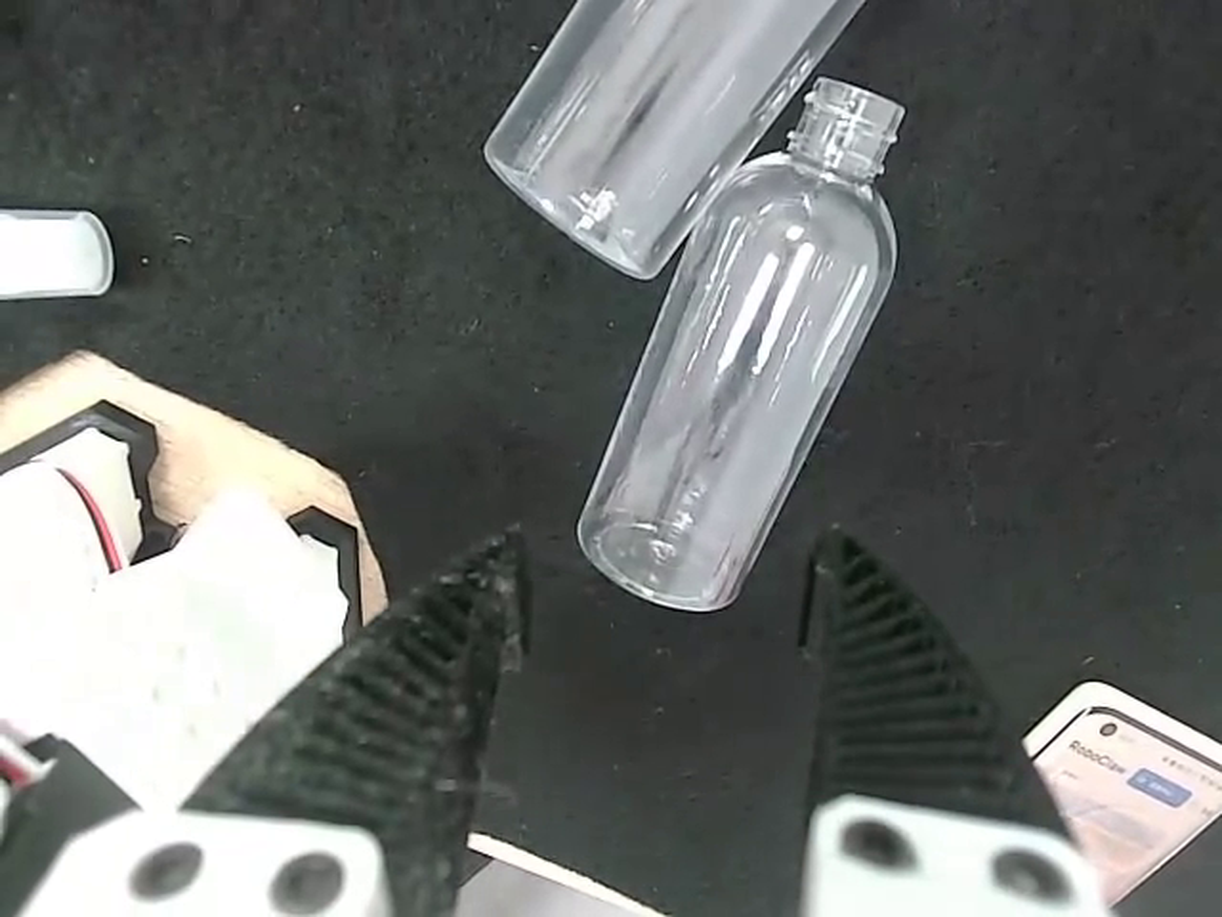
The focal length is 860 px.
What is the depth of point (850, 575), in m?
0.119
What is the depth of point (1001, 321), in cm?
20.7
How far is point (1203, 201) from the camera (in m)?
0.198
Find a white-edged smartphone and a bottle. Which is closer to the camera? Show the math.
White-edged smartphone: at (1131, 774), depth ≈ 26.4 cm
Bottle: at (787, 268), depth ≈ 16.8 cm
Compare the depths: 16.8 < 26.4
Closer to the camera: bottle
